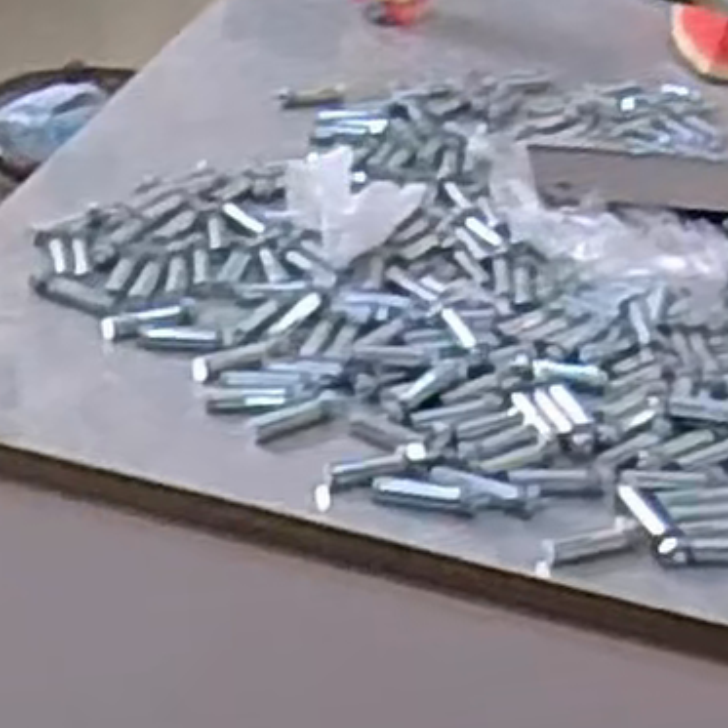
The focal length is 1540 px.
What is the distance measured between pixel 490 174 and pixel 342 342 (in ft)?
0.783

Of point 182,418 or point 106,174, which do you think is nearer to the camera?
point 182,418

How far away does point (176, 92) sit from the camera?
1.134 metres

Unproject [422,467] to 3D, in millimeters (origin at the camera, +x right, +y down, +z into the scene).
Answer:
(29, 50, 763)

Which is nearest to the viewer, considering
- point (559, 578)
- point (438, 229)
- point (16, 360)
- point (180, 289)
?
point (559, 578)

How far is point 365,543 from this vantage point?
2.417 ft

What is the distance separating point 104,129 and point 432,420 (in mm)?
397

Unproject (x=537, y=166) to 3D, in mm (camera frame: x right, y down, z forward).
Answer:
(119, -135, 1048)

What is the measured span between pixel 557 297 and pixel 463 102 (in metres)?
0.307

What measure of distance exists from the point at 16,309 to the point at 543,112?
497mm

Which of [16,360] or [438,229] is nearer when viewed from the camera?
[16,360]

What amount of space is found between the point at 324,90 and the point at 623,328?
36.5cm

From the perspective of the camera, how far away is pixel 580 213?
97.4 centimetres

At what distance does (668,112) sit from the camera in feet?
3.918

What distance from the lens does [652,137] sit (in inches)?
45.68

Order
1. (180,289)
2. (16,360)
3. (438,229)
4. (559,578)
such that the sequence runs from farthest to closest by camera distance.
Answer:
(438,229), (180,289), (16,360), (559,578)

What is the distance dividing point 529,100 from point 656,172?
0.179 m

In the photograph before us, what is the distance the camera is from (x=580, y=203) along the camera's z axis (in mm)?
994

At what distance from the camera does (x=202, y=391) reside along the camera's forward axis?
796 mm

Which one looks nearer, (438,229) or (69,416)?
(69,416)

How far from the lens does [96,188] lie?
0.970 meters

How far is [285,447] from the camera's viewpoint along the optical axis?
30.25 inches

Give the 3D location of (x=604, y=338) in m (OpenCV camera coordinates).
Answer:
(0.136, -0.015, 0.877)
